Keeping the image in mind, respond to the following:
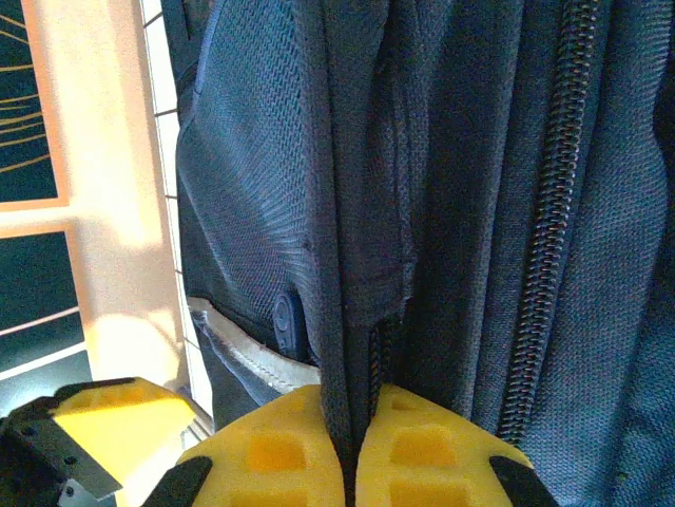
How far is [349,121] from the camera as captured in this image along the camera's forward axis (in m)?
0.07

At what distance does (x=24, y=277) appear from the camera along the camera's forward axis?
0.52 metres

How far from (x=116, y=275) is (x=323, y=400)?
600 mm

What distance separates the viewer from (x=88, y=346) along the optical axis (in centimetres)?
58.1

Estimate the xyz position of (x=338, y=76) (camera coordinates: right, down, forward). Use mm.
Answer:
(0, -28, 65)

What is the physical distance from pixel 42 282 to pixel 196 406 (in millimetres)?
268

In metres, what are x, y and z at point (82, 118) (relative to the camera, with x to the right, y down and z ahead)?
(-0.323, -0.177, 0.524)

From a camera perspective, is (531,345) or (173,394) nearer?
(531,345)

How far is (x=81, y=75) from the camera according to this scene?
515 millimetres

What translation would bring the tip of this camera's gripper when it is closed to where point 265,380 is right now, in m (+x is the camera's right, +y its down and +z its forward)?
(-0.022, 0.000, 0.024)

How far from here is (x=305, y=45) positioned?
6.3 cm

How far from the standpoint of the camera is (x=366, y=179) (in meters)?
0.07

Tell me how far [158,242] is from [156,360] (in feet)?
0.61

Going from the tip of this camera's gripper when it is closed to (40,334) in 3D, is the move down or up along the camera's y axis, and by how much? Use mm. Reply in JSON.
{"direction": "down", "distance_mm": 65}

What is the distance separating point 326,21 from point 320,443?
0.07 m

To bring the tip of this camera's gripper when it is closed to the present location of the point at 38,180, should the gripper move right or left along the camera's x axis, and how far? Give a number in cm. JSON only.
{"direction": "left", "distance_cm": 37.0}

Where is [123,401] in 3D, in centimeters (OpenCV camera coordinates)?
(-11.0, 7.4, 21.2)

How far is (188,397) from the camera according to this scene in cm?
64.9

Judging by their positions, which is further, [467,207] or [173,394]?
[173,394]

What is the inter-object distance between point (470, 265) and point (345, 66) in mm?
47

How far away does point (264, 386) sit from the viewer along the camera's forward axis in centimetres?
11.9

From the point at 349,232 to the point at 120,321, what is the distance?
24.72 inches

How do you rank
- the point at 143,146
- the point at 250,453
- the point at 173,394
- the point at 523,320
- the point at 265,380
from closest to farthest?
the point at 250,453 → the point at 523,320 → the point at 265,380 → the point at 173,394 → the point at 143,146

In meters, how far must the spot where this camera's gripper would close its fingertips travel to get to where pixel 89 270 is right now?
0.58

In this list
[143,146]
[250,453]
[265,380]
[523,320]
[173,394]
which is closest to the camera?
[250,453]

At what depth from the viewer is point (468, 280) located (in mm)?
88
